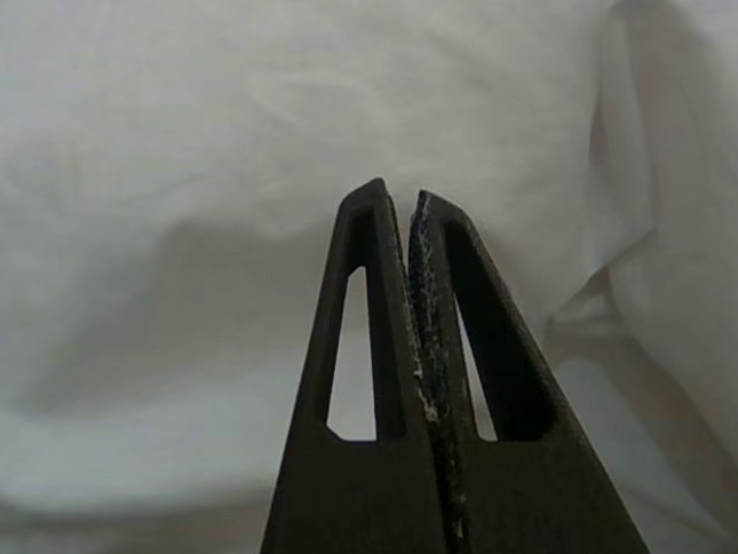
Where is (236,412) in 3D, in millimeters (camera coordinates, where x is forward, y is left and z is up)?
(196, 36, -36)

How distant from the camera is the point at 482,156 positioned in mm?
163

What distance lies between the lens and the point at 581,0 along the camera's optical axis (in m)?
0.153

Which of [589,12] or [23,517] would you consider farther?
[23,517]

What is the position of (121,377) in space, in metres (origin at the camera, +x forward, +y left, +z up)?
(0.190, 0.064, -0.026)

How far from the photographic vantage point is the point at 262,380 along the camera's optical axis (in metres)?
0.194

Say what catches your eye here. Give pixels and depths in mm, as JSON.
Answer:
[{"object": "duvet", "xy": [190, 62], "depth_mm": 162}]

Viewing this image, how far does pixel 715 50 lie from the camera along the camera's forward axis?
0.485 feet

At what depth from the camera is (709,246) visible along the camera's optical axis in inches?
6.91

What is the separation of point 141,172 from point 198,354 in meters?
0.050

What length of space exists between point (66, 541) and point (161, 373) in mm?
78

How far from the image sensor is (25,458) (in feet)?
0.628

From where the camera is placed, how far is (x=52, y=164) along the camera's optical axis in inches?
6.65

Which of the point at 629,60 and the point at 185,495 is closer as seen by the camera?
the point at 629,60

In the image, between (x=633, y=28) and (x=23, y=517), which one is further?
(x=23, y=517)

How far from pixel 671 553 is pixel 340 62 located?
256mm

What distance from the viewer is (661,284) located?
19.3 cm

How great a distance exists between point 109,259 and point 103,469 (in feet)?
0.197
